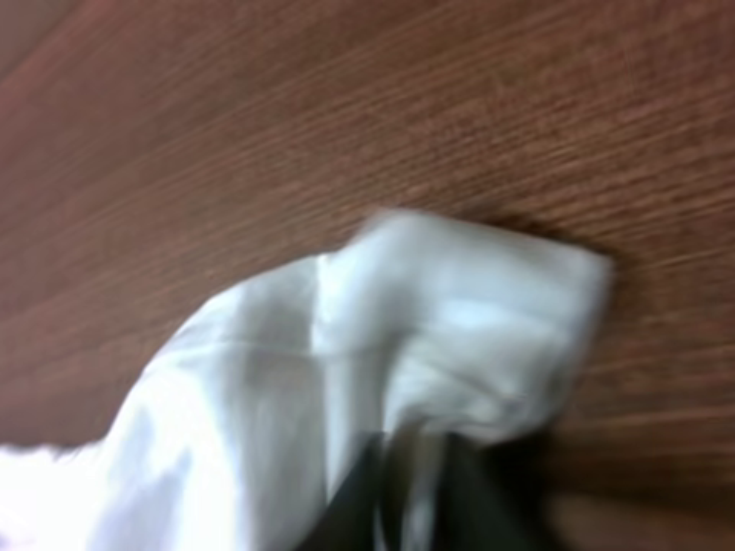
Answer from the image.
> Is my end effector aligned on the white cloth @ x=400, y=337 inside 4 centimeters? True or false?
True.
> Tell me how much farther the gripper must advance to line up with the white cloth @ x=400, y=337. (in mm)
Around 17 millimeters.
